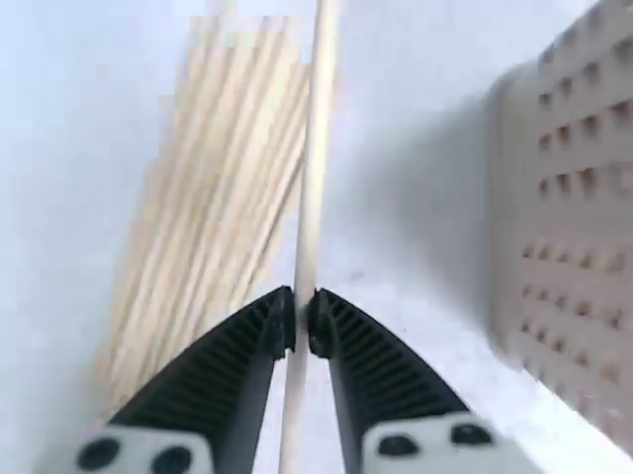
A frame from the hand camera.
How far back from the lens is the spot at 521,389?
0.219 meters
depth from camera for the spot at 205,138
0.229 meters
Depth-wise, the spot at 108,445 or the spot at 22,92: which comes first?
The spot at 108,445
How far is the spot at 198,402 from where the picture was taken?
0.089 meters
